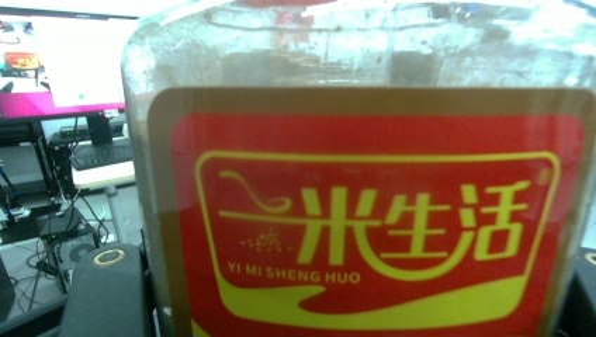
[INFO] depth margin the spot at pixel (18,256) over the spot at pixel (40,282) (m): 0.18
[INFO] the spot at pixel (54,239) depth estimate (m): 1.16
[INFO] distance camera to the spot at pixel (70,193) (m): 1.97
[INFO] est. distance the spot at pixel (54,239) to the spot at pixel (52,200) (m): 1.02
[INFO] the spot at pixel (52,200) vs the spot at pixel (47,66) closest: spot at pixel (47,66)
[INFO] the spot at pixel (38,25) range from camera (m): 1.01
